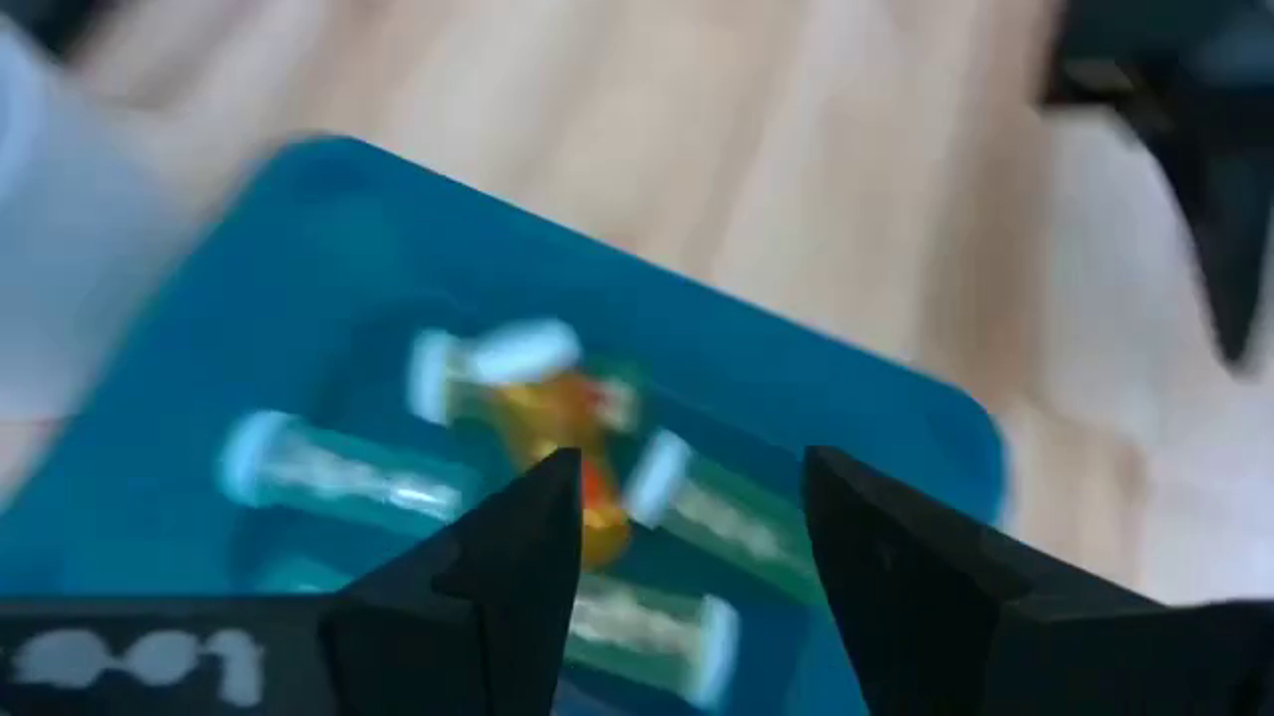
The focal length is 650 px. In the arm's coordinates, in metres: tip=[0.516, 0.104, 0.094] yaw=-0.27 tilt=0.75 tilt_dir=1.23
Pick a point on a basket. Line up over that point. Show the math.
Basket: at (837, 398)
Where the gripper would land: (660, 543)
Gap right in the image: about 0.036 m
Gap up in the image: about 0.025 m
Image right, in the arm's axes = (cos(yaw), sin(yaw)) = (cos(-0.27), sin(-0.27)) = (0.964, -0.267)
Image up, in the arm's axes = (-sin(yaw), cos(yaw)) = (0.267, 0.964)
Move = gap right * image right + gap up * image up = 0.036 * (0.964, -0.267) + 0.025 * (0.267, 0.964) = (0.041, 0.014) m
Goal = tip + move = (0.516, 0.104) + (0.041, 0.014) = (0.557, 0.118) m
Length of the move = sqrt(0.041^2 + 0.014^2) = 0.043 m
Lined up already (within 0.02 m)? 0.043 >= 0.02, so no
